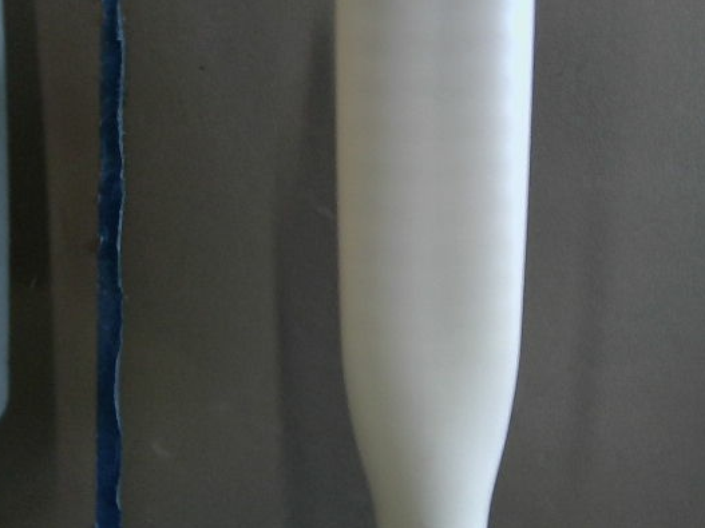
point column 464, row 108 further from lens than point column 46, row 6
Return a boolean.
false
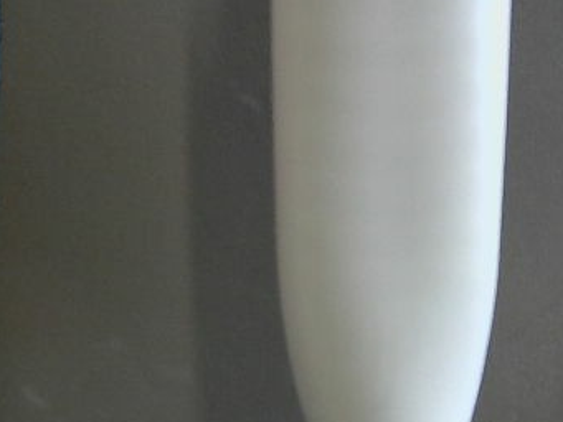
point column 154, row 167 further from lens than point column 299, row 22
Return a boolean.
true
